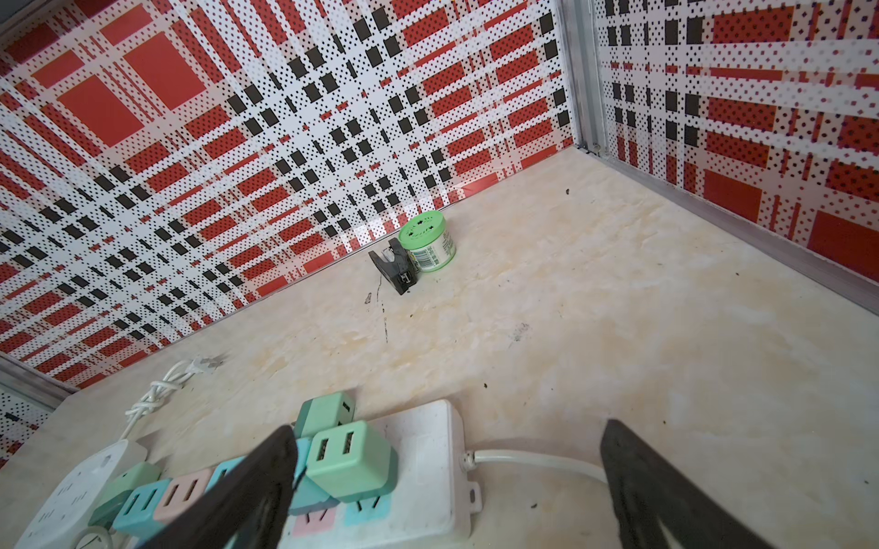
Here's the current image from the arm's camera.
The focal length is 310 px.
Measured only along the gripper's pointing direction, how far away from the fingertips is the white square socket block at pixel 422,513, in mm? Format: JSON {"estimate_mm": 41}
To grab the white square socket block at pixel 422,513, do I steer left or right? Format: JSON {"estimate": "left"}
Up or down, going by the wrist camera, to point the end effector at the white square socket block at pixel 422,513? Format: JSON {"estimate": "down"}
